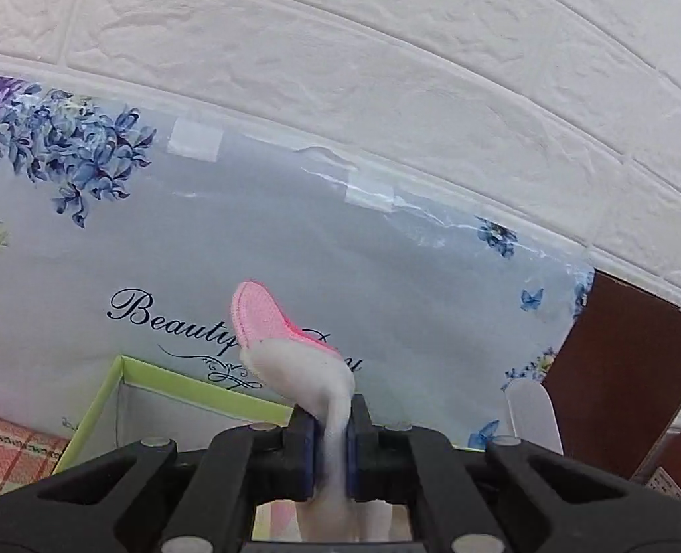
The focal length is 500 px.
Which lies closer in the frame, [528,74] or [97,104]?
[97,104]

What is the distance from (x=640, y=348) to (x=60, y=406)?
48.2 centimetres

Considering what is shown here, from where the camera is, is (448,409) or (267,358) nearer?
(267,358)

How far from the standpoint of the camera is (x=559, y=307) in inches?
13.47

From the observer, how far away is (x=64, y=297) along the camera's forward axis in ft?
0.945

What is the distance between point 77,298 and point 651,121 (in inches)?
17.17

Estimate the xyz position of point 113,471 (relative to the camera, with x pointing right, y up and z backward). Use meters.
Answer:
(-0.043, -0.036, -0.080)

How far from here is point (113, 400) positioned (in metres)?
0.296

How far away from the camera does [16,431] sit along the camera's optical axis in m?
0.313

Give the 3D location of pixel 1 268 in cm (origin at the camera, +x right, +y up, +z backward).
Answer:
(-22.4, 0.6, -27.1)

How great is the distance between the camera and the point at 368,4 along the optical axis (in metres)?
0.266

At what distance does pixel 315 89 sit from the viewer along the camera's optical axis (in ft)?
0.932

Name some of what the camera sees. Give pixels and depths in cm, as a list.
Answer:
- white brick wall [338,2]: 26.4 cm
- pink cuff [302,361]: 13.5 cm

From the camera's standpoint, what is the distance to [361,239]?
0.986 ft

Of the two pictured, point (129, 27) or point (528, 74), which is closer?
point (129, 27)

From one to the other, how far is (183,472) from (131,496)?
20 millimetres

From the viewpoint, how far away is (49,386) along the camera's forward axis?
31.5 centimetres

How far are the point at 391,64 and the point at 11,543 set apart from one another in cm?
29.7
